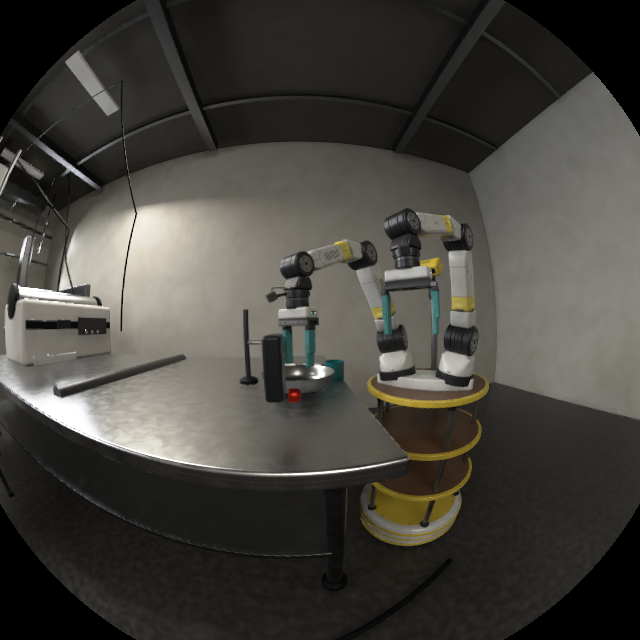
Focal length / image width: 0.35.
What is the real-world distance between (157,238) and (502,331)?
5813mm

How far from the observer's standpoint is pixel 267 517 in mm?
651

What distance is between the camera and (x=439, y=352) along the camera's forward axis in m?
2.950

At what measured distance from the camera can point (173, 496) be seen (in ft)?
2.143

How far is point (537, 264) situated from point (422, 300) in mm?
2025

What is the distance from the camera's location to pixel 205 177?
2661 millimetres

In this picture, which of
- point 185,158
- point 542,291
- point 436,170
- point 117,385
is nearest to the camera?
point 117,385

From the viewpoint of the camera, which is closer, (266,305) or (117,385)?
(117,385)

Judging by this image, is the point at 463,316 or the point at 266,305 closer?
the point at 463,316

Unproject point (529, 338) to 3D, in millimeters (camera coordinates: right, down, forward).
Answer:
(3228, 285, 2340)

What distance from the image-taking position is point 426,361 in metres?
2.925

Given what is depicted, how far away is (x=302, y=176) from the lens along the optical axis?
110.47 inches

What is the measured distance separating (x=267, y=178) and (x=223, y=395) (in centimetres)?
308.8

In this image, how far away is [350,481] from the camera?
1.238 ft

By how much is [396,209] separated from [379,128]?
140.3 centimetres

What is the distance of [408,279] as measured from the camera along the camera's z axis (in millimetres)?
478

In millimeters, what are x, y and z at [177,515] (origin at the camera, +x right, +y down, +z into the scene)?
(-608, 834, 542)

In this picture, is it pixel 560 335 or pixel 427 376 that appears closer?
pixel 427 376

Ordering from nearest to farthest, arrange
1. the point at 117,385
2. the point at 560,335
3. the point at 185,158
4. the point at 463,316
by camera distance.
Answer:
the point at 463,316 < the point at 117,385 < the point at 560,335 < the point at 185,158

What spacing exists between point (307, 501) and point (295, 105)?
396.5cm

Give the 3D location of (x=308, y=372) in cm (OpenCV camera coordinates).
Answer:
(-5.7, 26.1, 108.4)

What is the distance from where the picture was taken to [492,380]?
306.7 centimetres

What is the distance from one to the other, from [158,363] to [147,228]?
8.614 ft
